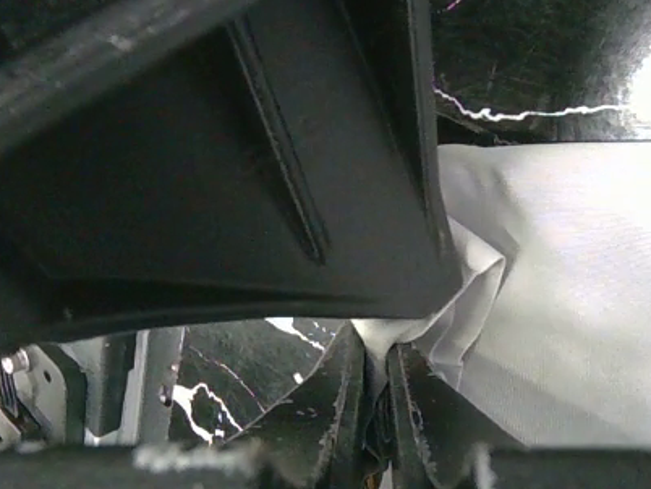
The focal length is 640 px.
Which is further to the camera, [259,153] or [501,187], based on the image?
[501,187]

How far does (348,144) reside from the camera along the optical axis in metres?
0.10

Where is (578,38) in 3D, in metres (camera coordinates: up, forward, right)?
(0.040, 0.119, 0.049)

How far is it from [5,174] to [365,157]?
0.159 ft

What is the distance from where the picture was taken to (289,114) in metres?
0.09

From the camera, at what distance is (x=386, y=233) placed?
108mm

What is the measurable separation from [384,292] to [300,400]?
28mm

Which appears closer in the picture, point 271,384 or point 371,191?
point 371,191

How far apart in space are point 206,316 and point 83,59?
4.1 centimetres

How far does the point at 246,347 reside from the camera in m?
0.21

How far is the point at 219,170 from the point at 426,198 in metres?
0.04

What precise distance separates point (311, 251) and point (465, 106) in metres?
0.06

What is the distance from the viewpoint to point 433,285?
0.12m

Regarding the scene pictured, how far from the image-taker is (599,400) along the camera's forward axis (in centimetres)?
13.1

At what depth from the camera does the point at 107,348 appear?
0.27m

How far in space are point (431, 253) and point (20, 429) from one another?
0.943ft

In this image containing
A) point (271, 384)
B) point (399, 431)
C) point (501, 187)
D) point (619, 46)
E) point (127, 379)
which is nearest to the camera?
point (399, 431)

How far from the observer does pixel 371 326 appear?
131 mm

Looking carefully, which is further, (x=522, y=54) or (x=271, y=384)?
(x=271, y=384)

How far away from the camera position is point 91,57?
0.201 ft

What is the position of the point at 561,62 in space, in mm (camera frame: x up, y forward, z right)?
(36, 122, 47)

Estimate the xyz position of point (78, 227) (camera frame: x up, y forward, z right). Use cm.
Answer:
(0.2, 8.1, -3.0)

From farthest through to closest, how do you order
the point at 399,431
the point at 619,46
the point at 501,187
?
the point at 501,187 > the point at 619,46 > the point at 399,431
